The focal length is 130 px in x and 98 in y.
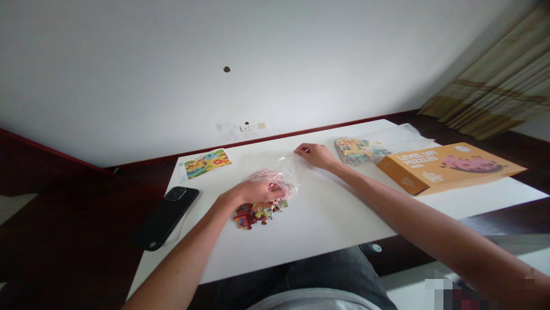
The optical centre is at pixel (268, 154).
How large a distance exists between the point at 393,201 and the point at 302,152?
0.776 ft

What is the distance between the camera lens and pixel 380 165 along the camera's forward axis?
38.4 centimetres

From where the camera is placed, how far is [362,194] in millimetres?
304

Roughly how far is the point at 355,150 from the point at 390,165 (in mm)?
95

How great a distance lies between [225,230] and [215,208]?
0.090m

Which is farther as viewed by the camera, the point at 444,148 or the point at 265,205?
the point at 444,148

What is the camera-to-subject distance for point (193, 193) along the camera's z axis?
35.0 centimetres

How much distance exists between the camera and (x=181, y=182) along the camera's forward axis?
1.423ft

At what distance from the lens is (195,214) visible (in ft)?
1.120

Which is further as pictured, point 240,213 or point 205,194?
point 205,194

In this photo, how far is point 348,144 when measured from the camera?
443mm

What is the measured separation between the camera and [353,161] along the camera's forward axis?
0.387 meters

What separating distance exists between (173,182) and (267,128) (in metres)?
1.123

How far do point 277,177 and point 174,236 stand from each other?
11.47 inches

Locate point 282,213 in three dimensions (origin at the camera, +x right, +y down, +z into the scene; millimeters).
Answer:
(33, 184, 311)

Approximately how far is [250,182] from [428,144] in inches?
23.47

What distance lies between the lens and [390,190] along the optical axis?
273 millimetres

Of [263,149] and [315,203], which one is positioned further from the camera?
[263,149]

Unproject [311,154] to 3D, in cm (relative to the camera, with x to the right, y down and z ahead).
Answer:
(12.5, 0.2, 37.7)

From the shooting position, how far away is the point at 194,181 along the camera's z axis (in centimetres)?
43.0

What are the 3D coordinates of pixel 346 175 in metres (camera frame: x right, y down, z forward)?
(0.189, 0.067, 0.317)
